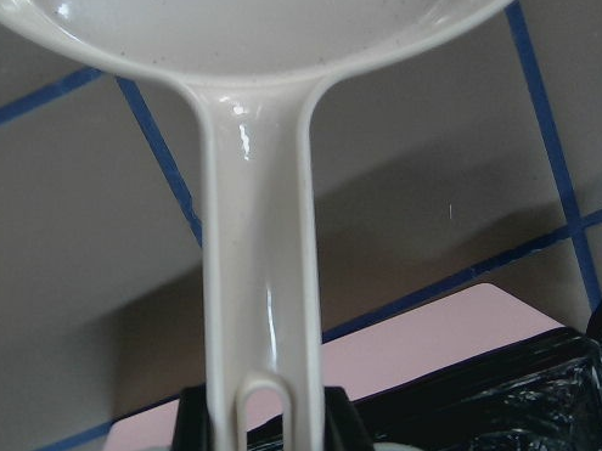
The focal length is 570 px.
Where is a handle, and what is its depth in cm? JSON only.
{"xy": [262, 315], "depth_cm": 15.8}
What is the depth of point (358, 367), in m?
0.370
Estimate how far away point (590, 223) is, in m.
0.377
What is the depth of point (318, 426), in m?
0.136
